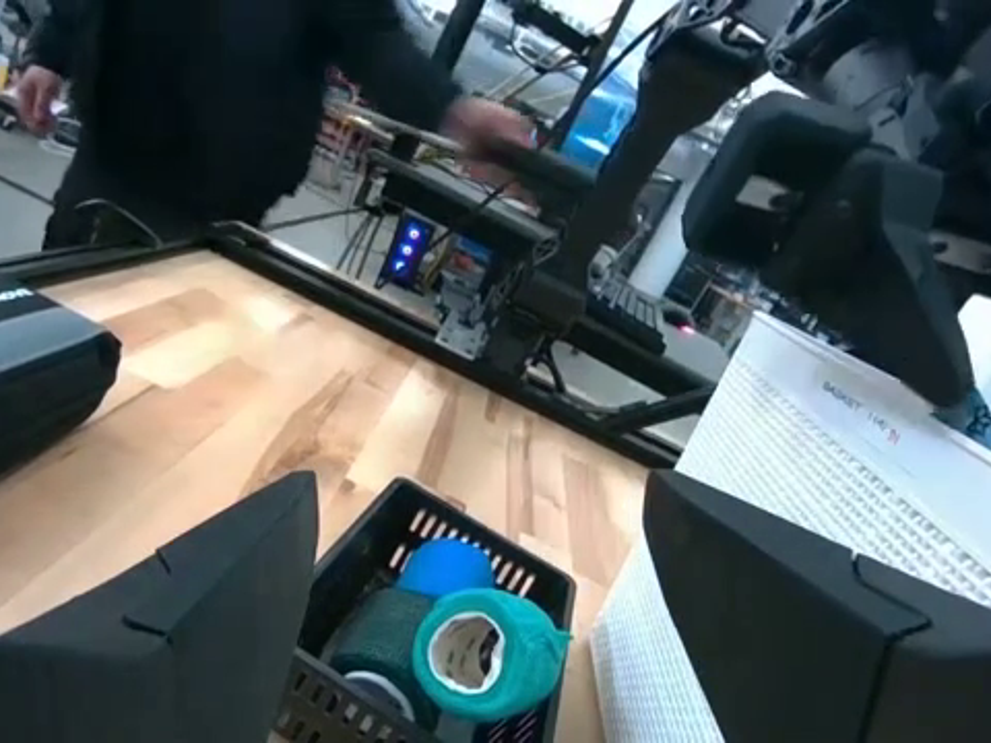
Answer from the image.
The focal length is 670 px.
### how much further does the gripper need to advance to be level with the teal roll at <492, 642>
About 11.4cm, forward only.

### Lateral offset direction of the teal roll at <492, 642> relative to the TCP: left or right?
right

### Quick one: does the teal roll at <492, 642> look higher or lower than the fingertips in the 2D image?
The teal roll at <492, 642> is lower in the 2D image.

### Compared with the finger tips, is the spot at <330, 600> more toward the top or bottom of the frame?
The spot at <330, 600> is closer to the bottom edge than the finger tips.

